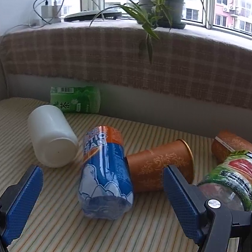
The width across the white cup near 52,135 works out to 6.5 centimetres.
The white cup near 52,135 sits 25.1 centimetres from the camera.
A grasp on the green tea bottle near 77,99 requires a jaw opening of about 5.8 centimetres.
Taking its longest dimension, the green tea bottle near 77,99 measures about 11.2 centimetres.
